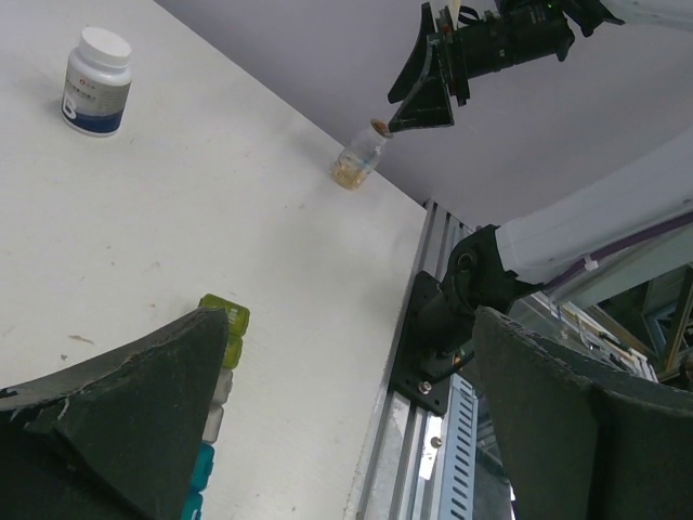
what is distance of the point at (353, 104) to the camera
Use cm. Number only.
68.4

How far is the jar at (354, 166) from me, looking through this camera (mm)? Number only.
585

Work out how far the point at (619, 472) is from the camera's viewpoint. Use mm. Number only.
66

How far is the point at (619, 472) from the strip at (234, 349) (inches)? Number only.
11.6

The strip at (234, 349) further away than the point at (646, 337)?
no

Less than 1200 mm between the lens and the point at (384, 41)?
yes

